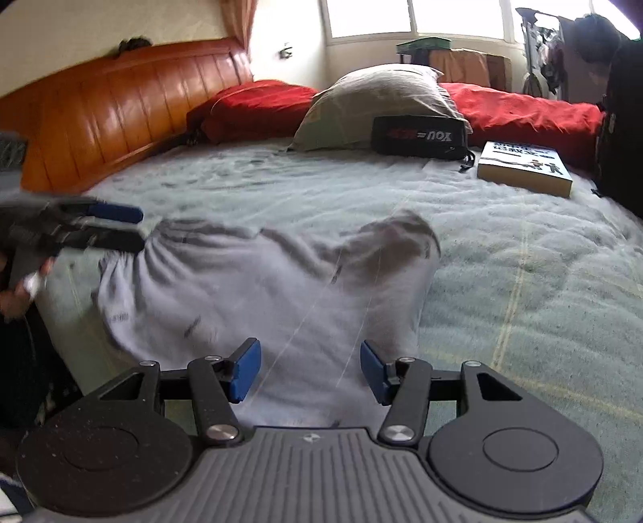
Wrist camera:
i need the depth for the headboard at pixel (120,116)
Options: 92.9cm | 190.9cm
92.9cm
Which is further into the scene, the grey garment at pixel (257,289) or the pillow at pixel (373,104)?
Options: the grey garment | the pillow
the pillow
Is the spot at (313,352) more distant from the camera than 30cm?
Options: Yes | No
No
How much distance lies between the grey garment at pixel (257,289) and the pillow at pixel (373,104), point to point?
Options: 122.2cm | 246.8cm | 60.5cm | 498.4cm
60.5cm
In this image, which is closer: the spot at (489,165) or the spot at (486,147)?
Options: the spot at (489,165) | the spot at (486,147)
the spot at (489,165)
So how far away from us is the spot at (523,262) in this picture?
Options: 23.2cm | 40.3cm
23.2cm
For the spot at (173,237) and the spot at (511,105), which is farther from the camera?
Options: the spot at (173,237) | the spot at (511,105)
the spot at (511,105)
Estimate depth: the spot at (110,351).
Options: 14.9cm | 10.2cm | 21.7cm | 7.0cm
21.7cm
